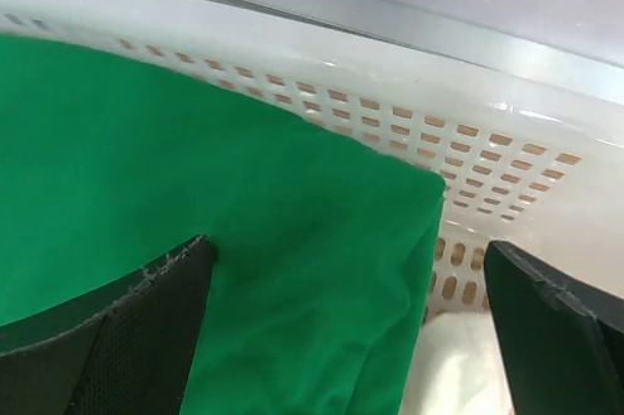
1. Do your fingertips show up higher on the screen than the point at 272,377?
Yes.
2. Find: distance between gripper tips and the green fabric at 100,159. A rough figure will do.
The fingertips are 4 in from the green fabric at 100,159.
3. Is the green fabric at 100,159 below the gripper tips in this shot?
No.
